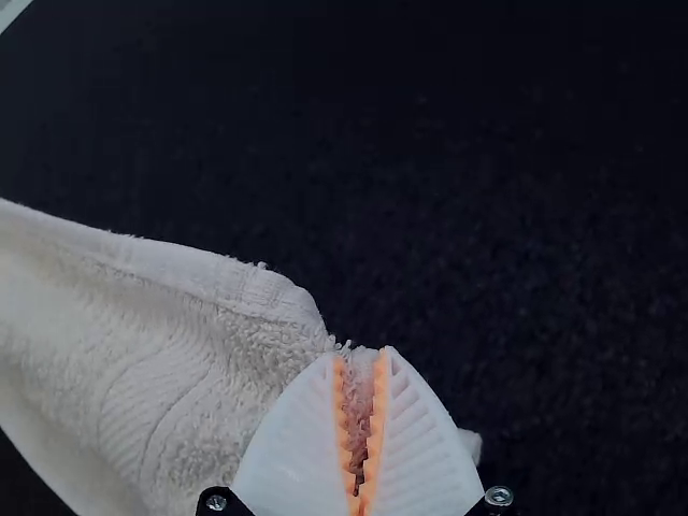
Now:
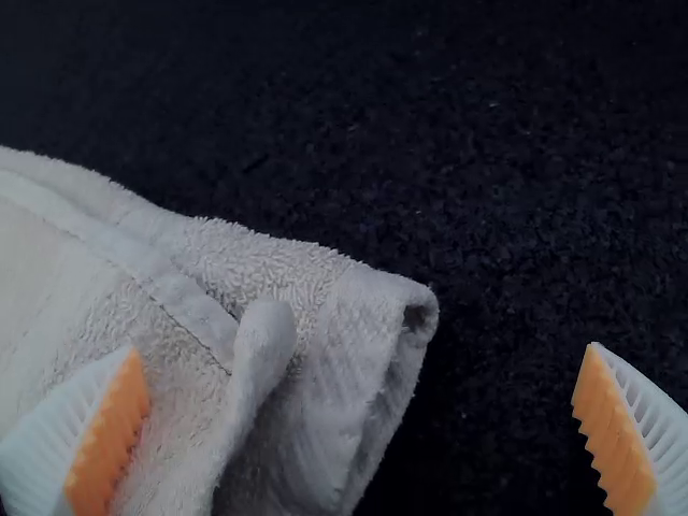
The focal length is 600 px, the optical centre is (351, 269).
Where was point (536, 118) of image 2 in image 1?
[549, 325]
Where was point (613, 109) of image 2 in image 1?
[606, 317]
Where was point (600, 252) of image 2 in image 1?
[582, 428]
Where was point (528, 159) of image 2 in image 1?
[539, 359]
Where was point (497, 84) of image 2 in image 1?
[523, 295]
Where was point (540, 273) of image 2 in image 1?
[539, 442]
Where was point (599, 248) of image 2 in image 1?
[581, 425]
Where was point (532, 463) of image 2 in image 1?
out of view
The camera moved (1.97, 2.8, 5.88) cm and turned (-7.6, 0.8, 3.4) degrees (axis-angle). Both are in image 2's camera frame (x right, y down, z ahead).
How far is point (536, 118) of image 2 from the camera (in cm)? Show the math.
Same point in image 1: (549, 325)
Lens distortion: too large to triangulate
Estimated depth: about 14.2 cm
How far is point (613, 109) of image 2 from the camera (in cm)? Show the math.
Same point in image 1: (606, 317)
Lens distortion: too large to triangulate
Estimated depth: about 13.6 cm
